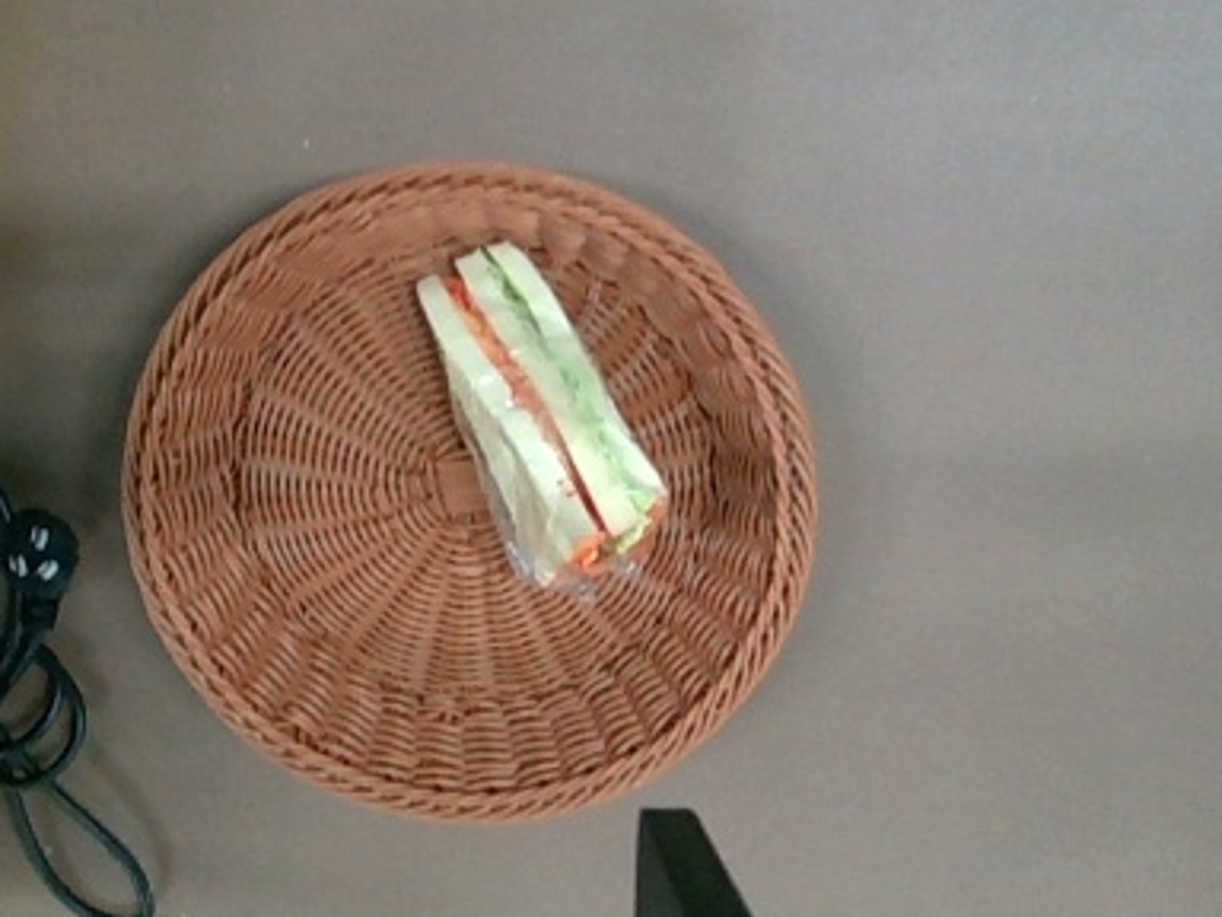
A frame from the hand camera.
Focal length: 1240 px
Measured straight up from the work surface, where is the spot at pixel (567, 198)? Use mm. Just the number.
44

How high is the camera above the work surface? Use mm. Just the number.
556

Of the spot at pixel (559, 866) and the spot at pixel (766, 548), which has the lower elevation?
spot at pixel (559, 866)

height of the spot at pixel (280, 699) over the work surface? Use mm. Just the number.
41

